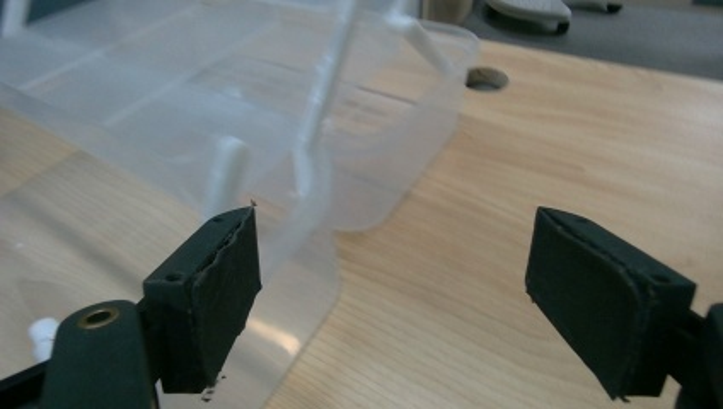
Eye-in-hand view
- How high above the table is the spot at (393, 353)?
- Approx. 0.000 m.
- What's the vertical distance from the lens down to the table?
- Approx. 0.213 m.
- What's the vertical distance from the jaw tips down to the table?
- Approx. 0.125 m.
